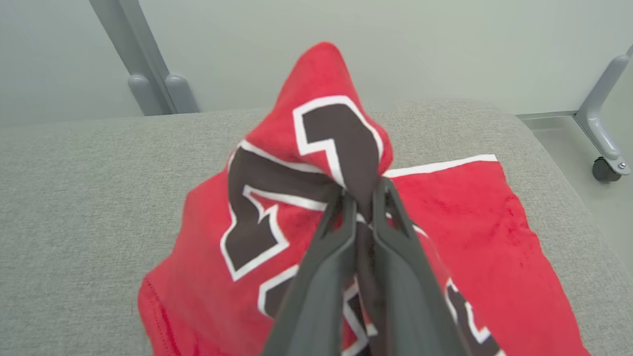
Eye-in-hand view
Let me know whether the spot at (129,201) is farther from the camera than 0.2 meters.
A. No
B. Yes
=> B
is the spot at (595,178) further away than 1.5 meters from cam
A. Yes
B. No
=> B
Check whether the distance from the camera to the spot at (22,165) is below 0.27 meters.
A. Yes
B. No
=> B
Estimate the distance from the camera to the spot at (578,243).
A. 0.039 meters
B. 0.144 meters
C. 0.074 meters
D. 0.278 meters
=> D
